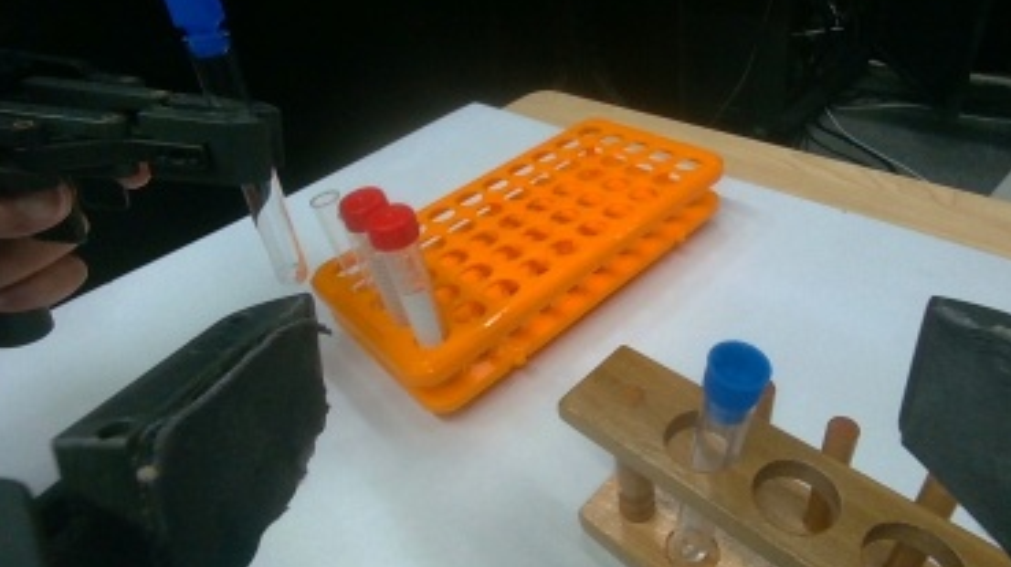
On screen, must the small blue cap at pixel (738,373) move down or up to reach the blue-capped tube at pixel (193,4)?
up

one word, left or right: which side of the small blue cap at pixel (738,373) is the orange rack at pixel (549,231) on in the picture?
left

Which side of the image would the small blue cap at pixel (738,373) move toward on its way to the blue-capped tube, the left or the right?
left

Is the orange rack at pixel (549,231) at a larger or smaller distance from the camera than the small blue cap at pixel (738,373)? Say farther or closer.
farther

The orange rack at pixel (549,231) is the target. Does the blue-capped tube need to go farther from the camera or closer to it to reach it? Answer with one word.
farther

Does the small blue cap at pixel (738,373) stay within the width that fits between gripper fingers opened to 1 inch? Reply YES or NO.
YES

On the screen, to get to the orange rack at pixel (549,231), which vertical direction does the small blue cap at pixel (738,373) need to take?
up

